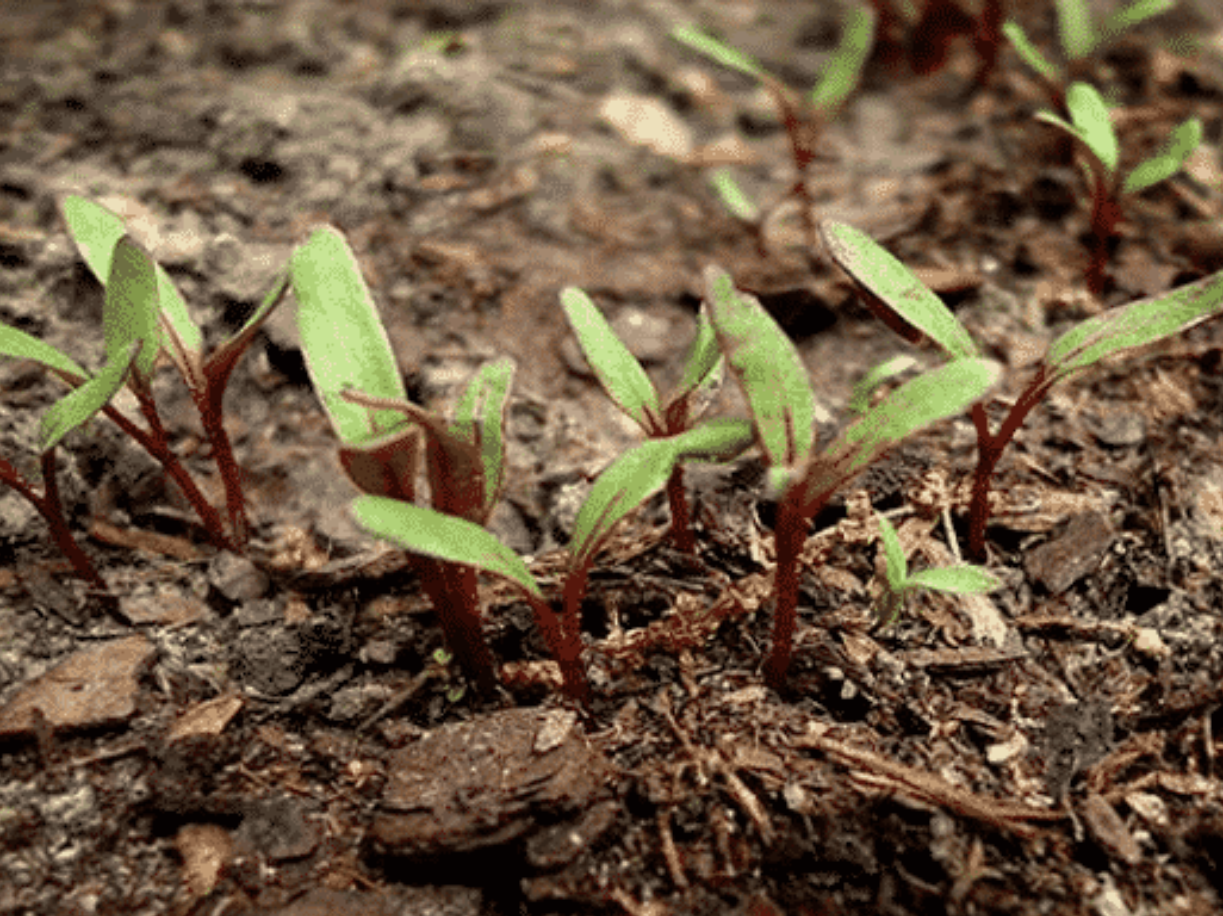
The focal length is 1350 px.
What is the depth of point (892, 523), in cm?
18.6
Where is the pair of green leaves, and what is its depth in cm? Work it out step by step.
Location: (1107, 141)
Endpoints: (1038, 113), (1181, 168)
Apparent size = sqrt((1181 - 1038)**2 + (168 - 113)**2) = 153 px
Real size ~ 2.2 cm
Distance = focal length * real size / apparent size = 1350 * 2.2 / 153 = 19.4 cm
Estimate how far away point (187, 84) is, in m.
0.27
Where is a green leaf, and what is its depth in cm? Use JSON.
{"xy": [1155, 318], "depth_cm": 16.0}
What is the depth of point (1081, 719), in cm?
16.4
